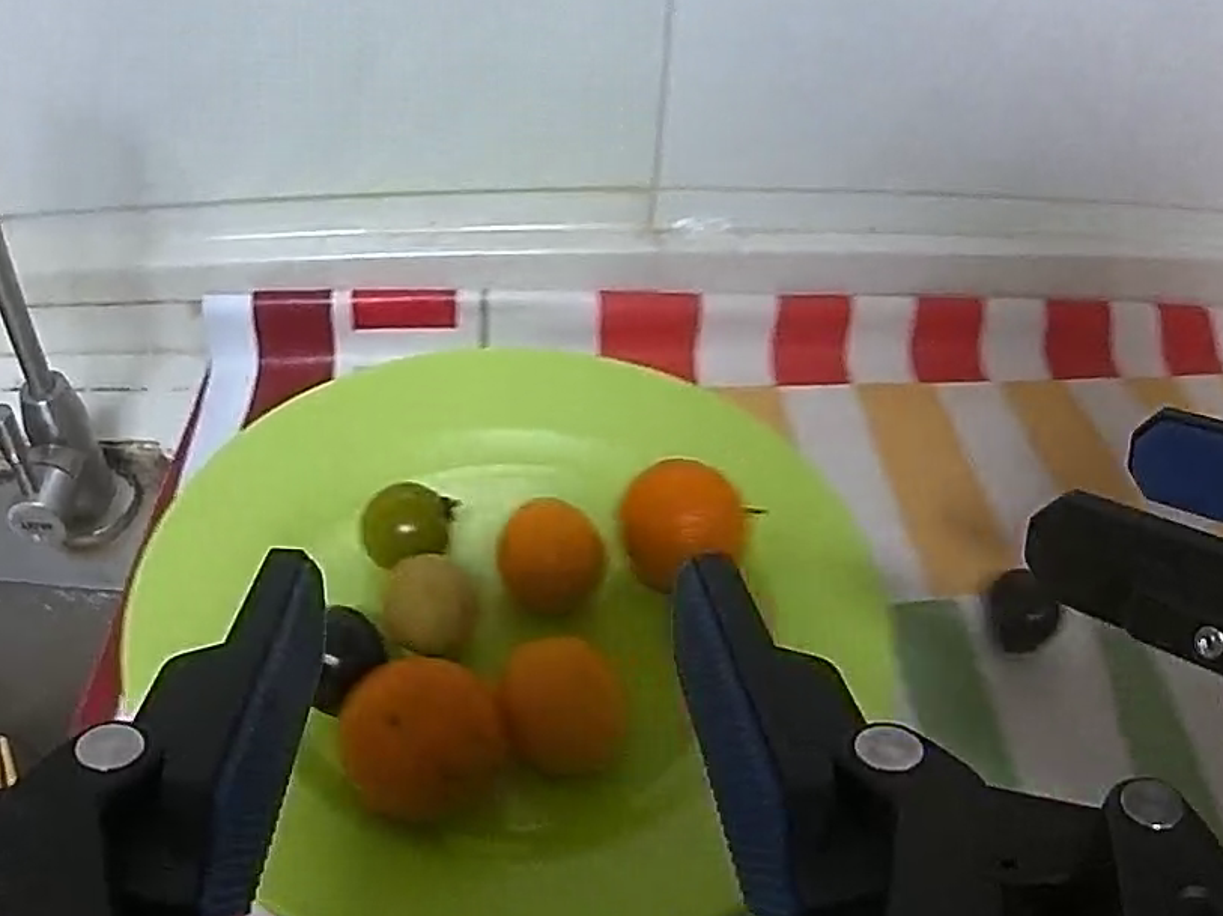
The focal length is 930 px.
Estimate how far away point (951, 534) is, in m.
0.292
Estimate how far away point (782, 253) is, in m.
0.358
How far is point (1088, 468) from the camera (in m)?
0.314
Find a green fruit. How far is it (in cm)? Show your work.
Location: (403, 522)
Edge pixels: (360, 534), (454, 507)
Size in pixels = √((454 - 360)² + (534 - 507)²) = 98 px
Real size ≈ 2.9 cm
Distance from the camera = focal length · real size / size in pixels = 930 · 2.9 / 98 = 27.5 cm
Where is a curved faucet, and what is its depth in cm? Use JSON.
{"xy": [44, 433], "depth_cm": 29.1}
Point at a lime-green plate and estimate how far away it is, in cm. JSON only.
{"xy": [603, 868], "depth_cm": 19.7}
